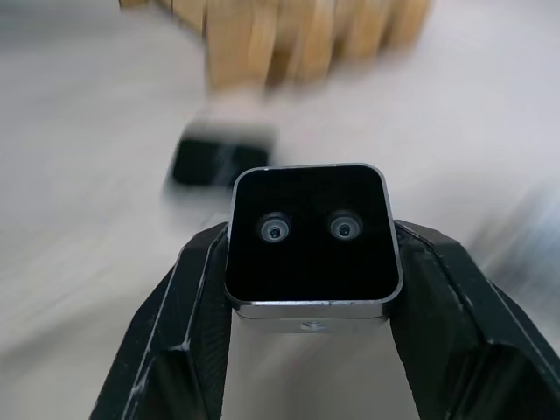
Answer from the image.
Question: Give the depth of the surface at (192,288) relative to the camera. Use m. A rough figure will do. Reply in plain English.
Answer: Along the camera's viewing axis, the surface at (192,288) is 0.07 meters out.

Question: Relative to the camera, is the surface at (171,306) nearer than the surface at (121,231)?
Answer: Yes

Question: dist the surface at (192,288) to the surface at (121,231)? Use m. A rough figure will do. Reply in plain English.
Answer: A string stretched from the surface at (192,288) to the surface at (121,231) would measure 0.08 meters.

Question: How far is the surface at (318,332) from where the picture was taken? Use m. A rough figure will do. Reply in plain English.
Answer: The distance from the camera to the surface at (318,332) is 0.09 meters.

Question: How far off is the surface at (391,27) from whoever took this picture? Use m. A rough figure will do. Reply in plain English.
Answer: The camera's distance to the surface at (391,27) comes out to 0.23 meters.

